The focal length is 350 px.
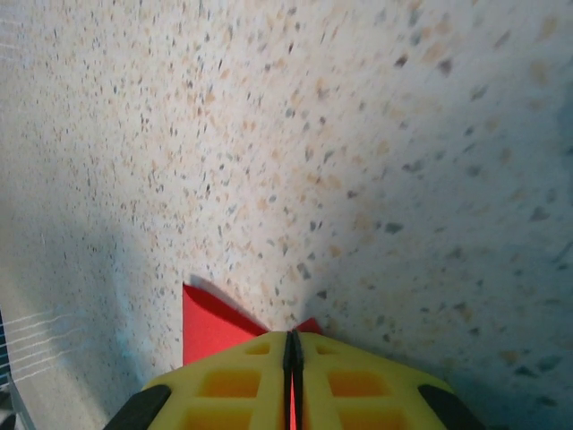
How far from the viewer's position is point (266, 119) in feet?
0.303

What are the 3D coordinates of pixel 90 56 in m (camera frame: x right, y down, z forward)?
(-0.093, -0.077, 0.164)

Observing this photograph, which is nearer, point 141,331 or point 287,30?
point 287,30

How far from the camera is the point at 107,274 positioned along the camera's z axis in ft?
0.629

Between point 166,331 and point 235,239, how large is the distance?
0.230ft

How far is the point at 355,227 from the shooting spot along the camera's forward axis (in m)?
0.079

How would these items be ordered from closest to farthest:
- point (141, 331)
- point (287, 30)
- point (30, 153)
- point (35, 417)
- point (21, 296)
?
1. point (287, 30)
2. point (141, 331)
3. point (30, 153)
4. point (21, 296)
5. point (35, 417)

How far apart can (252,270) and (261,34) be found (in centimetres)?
6.5

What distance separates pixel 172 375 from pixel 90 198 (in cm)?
15.9

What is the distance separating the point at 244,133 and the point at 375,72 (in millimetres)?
42

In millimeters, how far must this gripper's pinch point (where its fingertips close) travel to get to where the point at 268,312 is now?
14

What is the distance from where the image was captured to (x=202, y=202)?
118mm

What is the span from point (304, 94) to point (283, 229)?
0.035m

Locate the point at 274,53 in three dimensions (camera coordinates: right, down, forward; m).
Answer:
(-0.003, -0.041, 0.087)

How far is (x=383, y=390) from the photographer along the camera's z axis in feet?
0.210

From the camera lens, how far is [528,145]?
0.055 metres

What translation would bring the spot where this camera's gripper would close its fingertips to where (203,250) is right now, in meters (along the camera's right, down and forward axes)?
(-0.031, -0.024, 0.029)

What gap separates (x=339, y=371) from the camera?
0.227 ft

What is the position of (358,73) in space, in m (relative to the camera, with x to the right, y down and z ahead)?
(0.015, -0.030, 0.072)

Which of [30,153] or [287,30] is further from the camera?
[30,153]

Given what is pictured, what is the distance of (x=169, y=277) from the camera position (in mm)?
143

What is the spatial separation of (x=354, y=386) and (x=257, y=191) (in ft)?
0.181

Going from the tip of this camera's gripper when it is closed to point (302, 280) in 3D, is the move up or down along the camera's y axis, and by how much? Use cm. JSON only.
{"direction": "up", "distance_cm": 1.8}

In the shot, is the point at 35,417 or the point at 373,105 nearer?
the point at 373,105

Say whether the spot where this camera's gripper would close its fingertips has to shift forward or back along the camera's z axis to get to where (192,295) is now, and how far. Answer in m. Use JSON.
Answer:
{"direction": "forward", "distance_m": 0.032}

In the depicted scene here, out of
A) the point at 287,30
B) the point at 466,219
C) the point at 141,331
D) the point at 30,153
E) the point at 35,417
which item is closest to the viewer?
the point at 466,219

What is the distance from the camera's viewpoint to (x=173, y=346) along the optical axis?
5.88 inches
